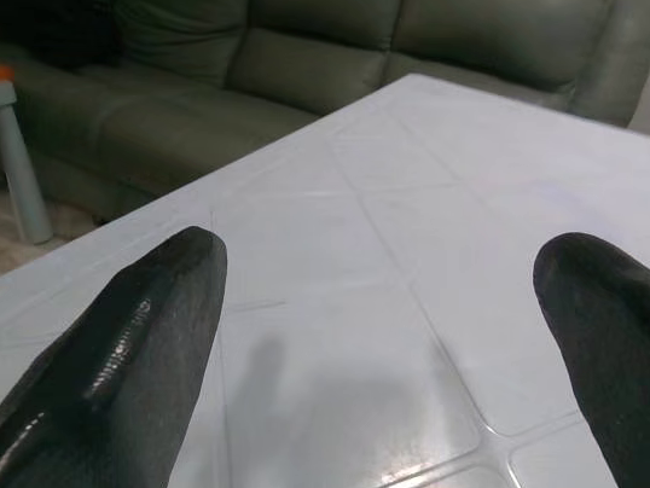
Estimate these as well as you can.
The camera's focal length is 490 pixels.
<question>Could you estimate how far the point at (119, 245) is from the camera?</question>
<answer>approximately 28.5 centimetres</answer>
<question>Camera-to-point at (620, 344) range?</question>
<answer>approximately 7.4 centimetres</answer>
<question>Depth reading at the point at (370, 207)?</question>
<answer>approximately 37.3 centimetres</answer>
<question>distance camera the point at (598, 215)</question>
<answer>approximately 42.3 centimetres</answer>
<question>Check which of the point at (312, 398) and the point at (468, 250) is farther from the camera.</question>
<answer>the point at (468, 250)</answer>
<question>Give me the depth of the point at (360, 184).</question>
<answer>approximately 40.3 centimetres</answer>
